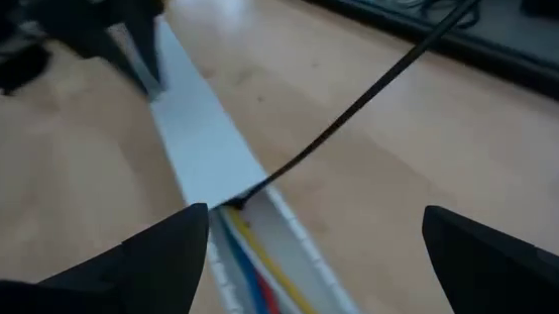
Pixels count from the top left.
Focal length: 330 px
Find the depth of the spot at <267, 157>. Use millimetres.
286 millimetres
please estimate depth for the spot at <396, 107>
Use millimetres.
292 millimetres
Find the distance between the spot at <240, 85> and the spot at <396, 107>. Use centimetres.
17.1 centimetres
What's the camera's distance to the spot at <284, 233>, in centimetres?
23.2 centimetres
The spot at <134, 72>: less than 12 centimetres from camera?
no
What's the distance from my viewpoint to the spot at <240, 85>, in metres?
0.372 metres
